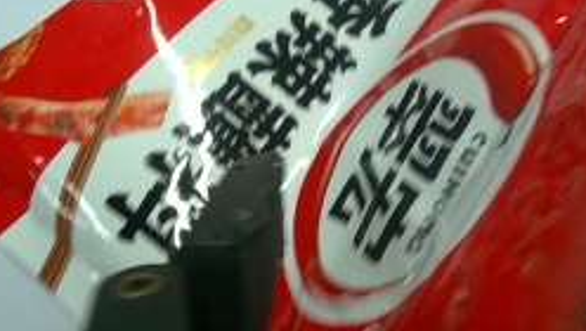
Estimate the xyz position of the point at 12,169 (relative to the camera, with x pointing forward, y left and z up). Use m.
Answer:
(0.151, 0.076, -0.001)

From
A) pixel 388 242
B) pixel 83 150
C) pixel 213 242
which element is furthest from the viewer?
pixel 83 150

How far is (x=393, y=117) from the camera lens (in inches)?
5.48

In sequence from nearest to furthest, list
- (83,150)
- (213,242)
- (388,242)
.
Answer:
(213,242), (388,242), (83,150)

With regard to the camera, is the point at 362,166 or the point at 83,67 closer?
the point at 362,166

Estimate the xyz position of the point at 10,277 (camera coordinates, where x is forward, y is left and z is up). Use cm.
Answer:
(15.8, 8.0, -3.2)

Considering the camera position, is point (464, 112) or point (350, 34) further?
point (350, 34)

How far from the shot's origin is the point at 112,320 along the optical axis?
0.069 m

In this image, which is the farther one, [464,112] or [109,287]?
[464,112]

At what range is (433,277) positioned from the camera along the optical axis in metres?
0.115

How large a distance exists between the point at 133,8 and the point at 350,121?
3.00 inches

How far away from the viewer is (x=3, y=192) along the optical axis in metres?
0.152

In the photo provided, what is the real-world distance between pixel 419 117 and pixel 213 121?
57 mm

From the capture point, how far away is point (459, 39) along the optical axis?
146 millimetres

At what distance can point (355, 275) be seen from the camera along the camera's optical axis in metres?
0.124

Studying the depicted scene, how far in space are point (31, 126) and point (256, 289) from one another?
99mm

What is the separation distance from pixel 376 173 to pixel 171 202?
0.178ft

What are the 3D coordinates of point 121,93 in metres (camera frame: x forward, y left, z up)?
(0.150, 0.047, 0.020)

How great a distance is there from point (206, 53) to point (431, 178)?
0.246 feet

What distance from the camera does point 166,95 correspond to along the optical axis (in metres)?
0.150

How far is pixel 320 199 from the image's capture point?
134 millimetres

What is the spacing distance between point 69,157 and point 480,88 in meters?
0.113

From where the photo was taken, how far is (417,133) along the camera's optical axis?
0.444 feet
